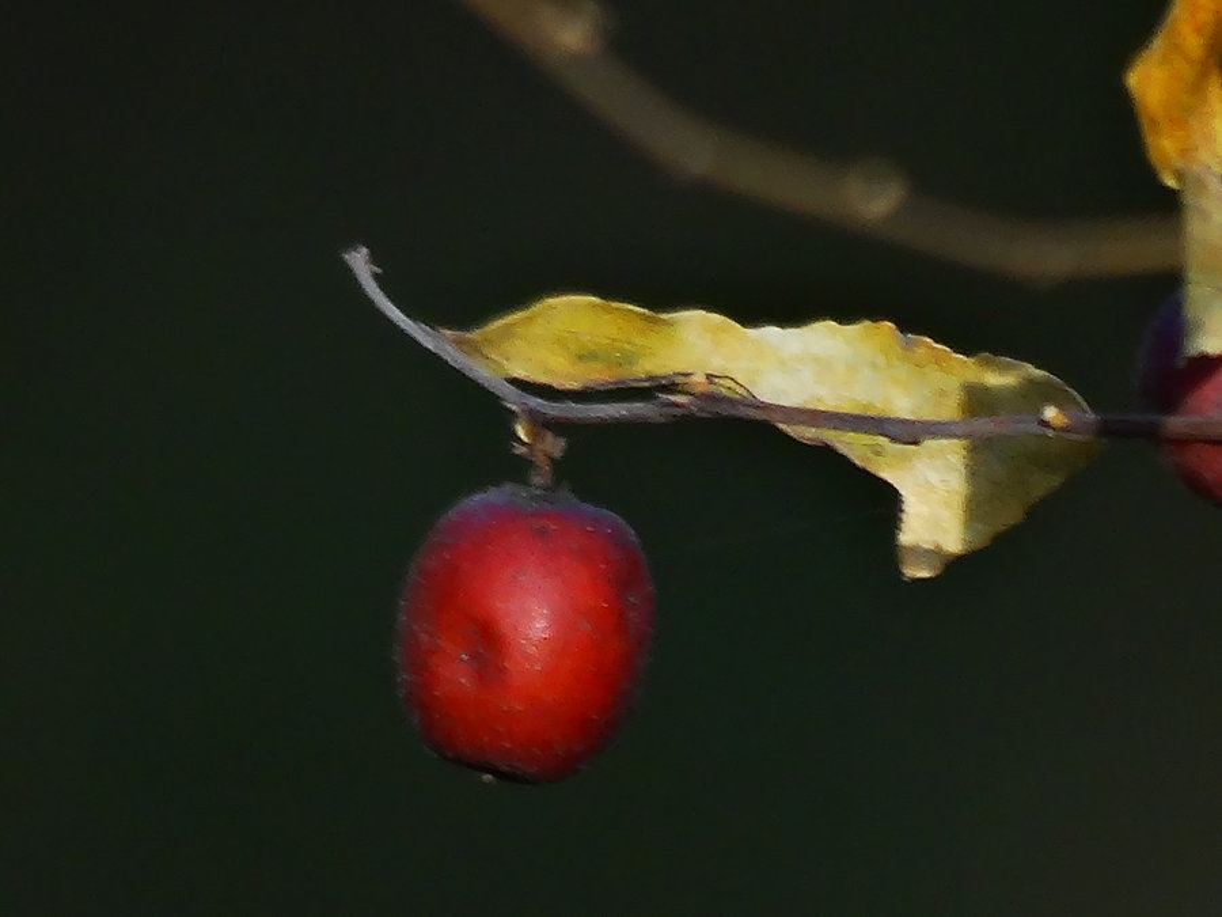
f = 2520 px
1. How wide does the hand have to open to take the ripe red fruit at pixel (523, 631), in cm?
0.9
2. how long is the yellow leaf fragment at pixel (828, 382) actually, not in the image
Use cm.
2.3
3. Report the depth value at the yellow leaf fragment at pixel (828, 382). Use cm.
9.1
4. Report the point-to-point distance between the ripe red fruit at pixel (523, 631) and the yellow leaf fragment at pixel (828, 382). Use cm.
1.5
